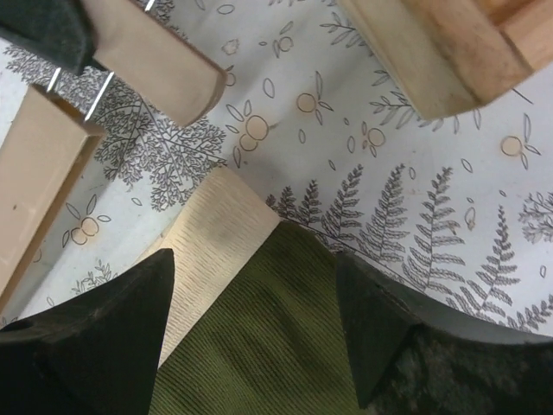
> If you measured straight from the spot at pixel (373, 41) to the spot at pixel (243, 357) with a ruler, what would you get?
0.148 metres
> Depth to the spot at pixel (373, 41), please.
0.149 metres
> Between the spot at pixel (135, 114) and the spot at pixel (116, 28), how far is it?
0.066 metres
